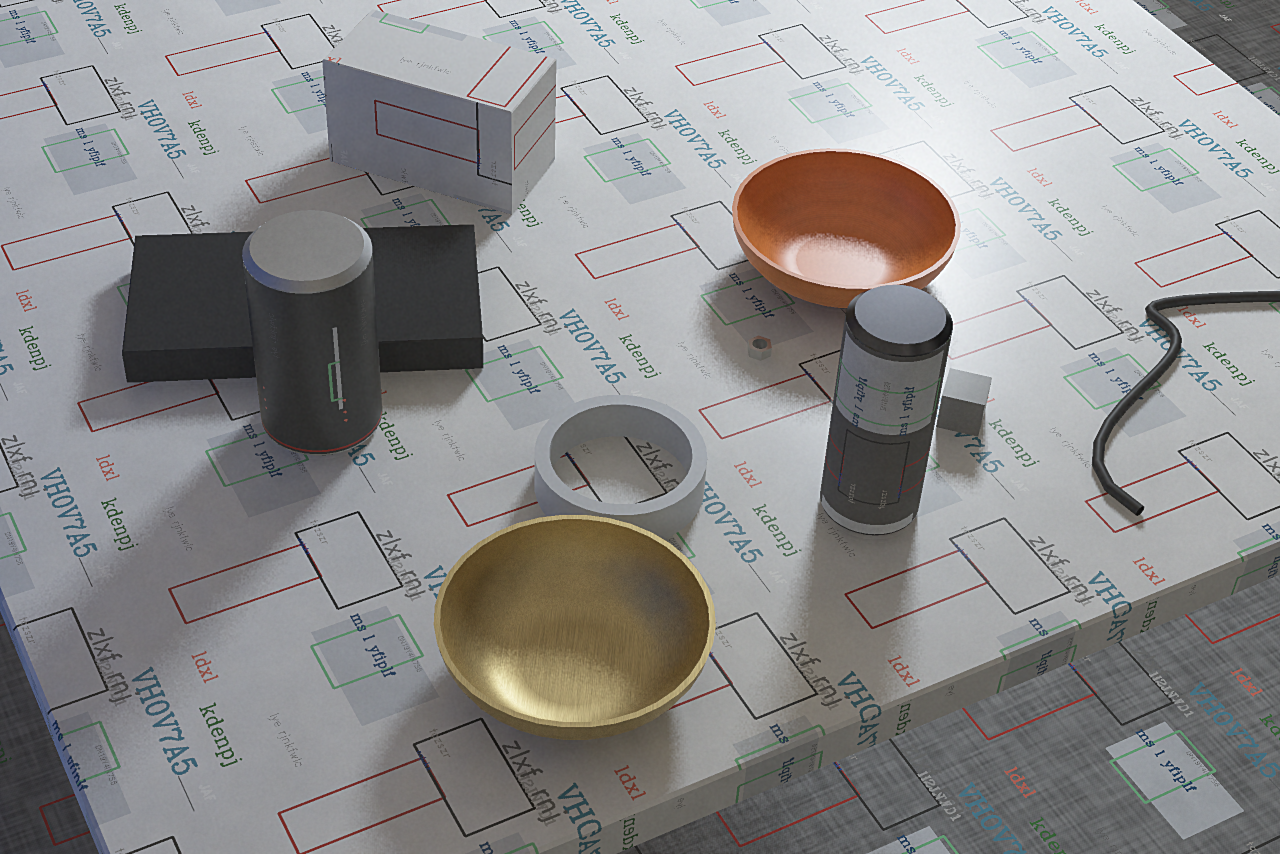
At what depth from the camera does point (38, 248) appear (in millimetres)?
1237

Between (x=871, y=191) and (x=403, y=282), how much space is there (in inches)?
11.81

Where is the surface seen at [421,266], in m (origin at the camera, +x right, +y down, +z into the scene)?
(-0.127, -0.093, 1.202)

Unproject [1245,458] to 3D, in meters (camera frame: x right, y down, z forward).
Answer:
(0.336, 0.017, 1.146)

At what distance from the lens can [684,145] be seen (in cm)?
134.0

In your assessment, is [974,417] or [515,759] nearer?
[515,759]

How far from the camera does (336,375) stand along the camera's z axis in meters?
1.077

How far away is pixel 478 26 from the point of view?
1432 mm

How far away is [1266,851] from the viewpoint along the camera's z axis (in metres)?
1.990

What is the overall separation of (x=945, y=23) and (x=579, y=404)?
50.1 cm

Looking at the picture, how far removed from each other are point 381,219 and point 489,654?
362mm

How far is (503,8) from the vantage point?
1.450 metres

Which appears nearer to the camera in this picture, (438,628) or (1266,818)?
(438,628)

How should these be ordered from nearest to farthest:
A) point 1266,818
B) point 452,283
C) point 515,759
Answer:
point 515,759, point 452,283, point 1266,818

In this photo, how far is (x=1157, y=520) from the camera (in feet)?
3.637

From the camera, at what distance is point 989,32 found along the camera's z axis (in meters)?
1.453

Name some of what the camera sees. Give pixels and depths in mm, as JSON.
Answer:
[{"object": "bowl", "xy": [574, 626], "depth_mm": 1032}]

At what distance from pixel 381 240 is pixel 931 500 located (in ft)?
1.179
